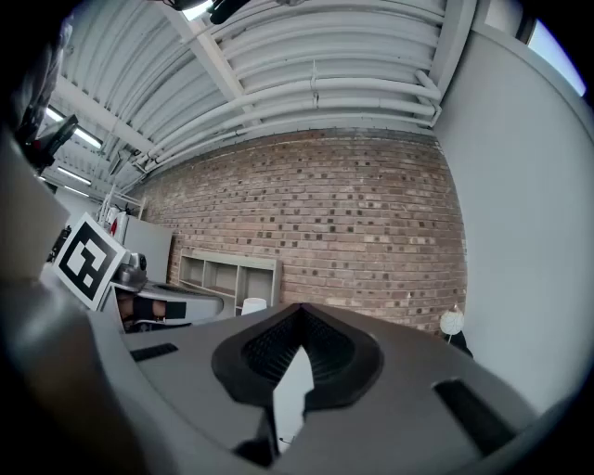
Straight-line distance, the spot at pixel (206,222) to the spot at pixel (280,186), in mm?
785
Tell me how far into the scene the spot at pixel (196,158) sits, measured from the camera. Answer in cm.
149.6
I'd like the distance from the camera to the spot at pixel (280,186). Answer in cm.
108.5
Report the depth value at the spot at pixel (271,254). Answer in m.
0.986
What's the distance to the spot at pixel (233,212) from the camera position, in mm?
1136
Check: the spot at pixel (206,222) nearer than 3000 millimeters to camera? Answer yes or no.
Yes.
